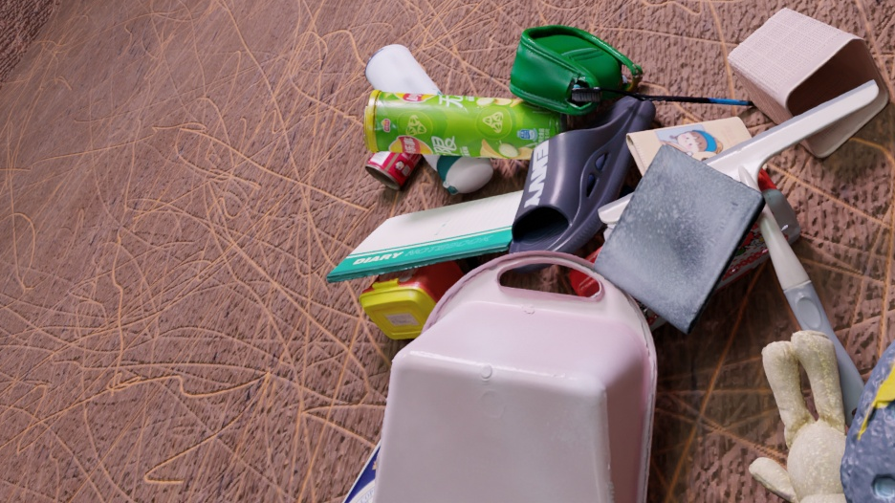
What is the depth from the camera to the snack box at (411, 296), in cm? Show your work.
Edges: (383, 333), (454, 261)
Real size parallel to the image plane ≈ 10.7 cm
Apparent size = √((454 − 383)² + (333 − 261)²) = 101 px
Focal length ≈ 880 px
Distance = focal length × real size ÷ apparent size = 880 × 10.7 ÷ 101 = 93.2 cm
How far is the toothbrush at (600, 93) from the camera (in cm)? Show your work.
Edges: (569, 96), (750, 101)
Real size parallel to the image plane ≈ 18.3 cm
Apparent size = √((750 − 569)² + (101 − 96)²) = 181 px
Distance = focal length × real size ÷ apparent size = 880 × 18.3 ÷ 181 = 89.0 cm
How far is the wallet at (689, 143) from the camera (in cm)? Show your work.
Edges: (631, 154), (746, 127)
Real size parallel to the image plane ≈ 11.3 cm
Apparent size = √((746 − 631)² + (154 − 127)²) = 118 px
Distance = focal length × real size ÷ apparent size = 880 × 11.3 ÷ 118 = 84.3 cm
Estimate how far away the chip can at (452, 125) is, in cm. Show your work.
Edges: (363, 118), (564, 130)
Real size parallel to the image plane ≈ 22.5 cm
Apparent size = √((564 − 363)² + (130 − 118)²) = 201 px
Distance = focal length × real size ÷ apparent size = 880 × 22.5 ÷ 201 = 98.5 cm
